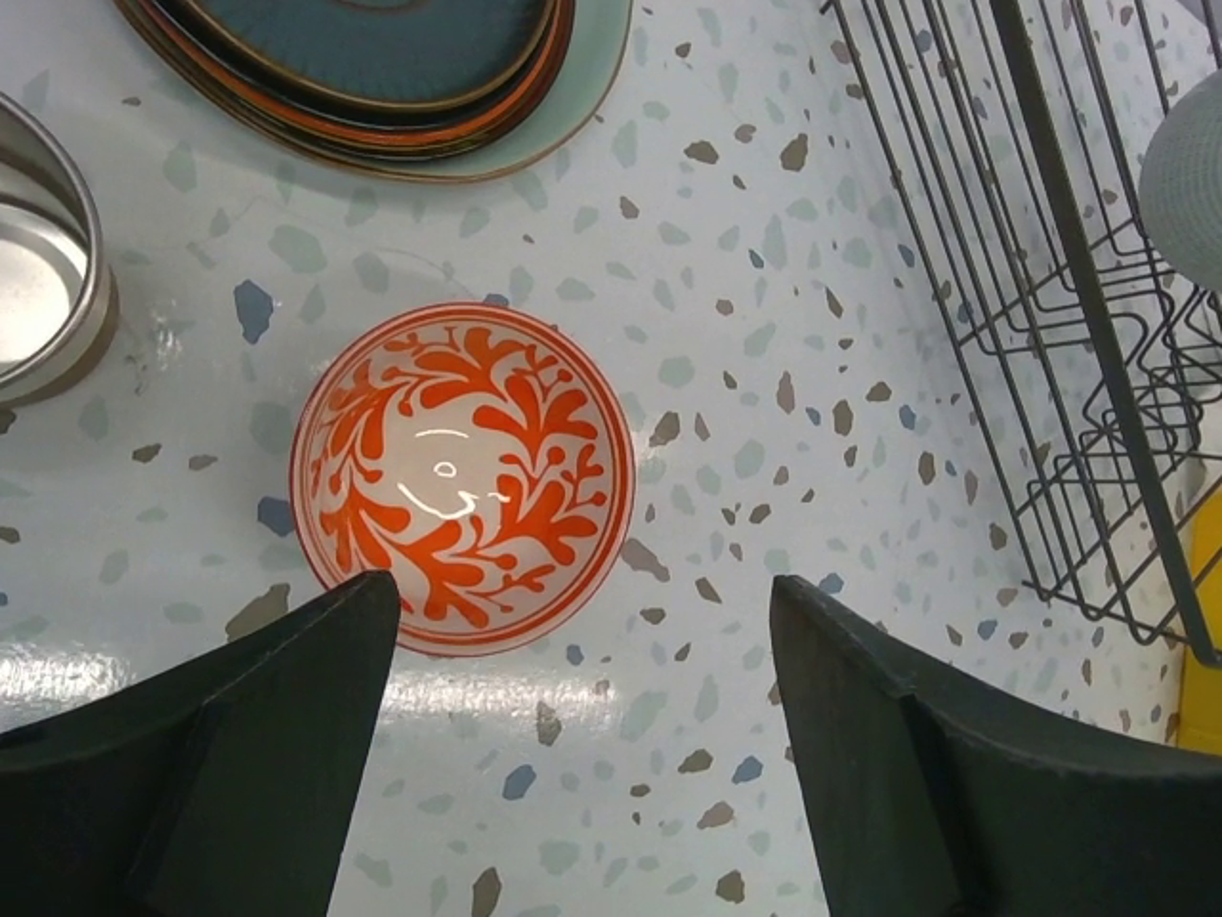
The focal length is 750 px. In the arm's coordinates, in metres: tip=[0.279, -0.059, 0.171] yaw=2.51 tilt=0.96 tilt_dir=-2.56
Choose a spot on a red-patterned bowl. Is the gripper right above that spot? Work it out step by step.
Red-patterned bowl: pixel (464, 467)
Spot straight below the gripper: (420, 541)
Gap right in the picture ≈ 0.017 m
Gap up in the picture ≈ 0.027 m
Picture right, in the arm's axes = (cos(yaw), sin(yaw)) = (cos(2.51), sin(2.51)) = (-0.807, 0.590)
Picture up, in the arm's axes = (-sin(yaw), cos(yaw)) = (-0.590, -0.807)
Move = gap right * picture right + gap up * picture up = 0.017 * (-0.807, 0.590) + 0.027 * (-0.590, -0.807) = (-0.030, -0.012) m
New position = tip + move = (0.279, -0.059) + (-0.030, -0.012) = (0.249, -0.071) m
Length of the move = sqrt((-0.030)^2 + (-0.012)^2) = 0.032 m
Lined up (within 0.02 m)? 0.032 >= 0.02, so no
